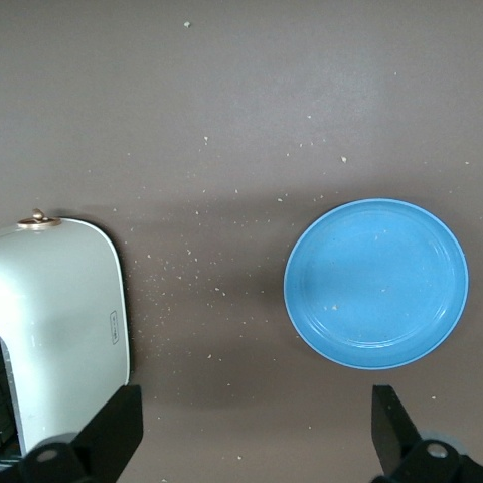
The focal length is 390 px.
### With the gripper at the image centre, which of its sides is less likely to bump the white toaster at (43, 312), left or right?
A) right B) left
A) right

### With the camera turning rightward, would whatever is at the centre of the current view leave the shot earlier or later than the white toaster at (43, 312)?
A) later B) earlier
A) later

